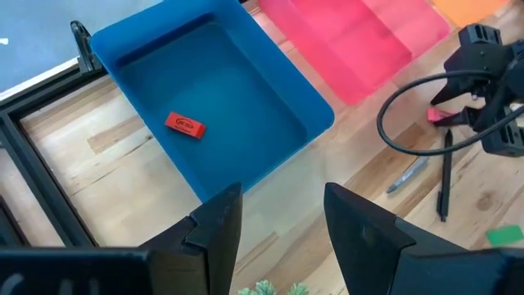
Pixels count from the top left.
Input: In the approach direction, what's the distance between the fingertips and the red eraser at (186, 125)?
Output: 24.1 cm
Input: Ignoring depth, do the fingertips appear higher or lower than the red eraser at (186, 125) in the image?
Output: lower
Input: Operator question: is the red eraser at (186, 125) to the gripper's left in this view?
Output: yes
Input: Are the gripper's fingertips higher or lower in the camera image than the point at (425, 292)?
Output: higher
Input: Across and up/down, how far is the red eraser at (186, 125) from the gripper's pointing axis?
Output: 11.3 cm left / 3.4 cm down
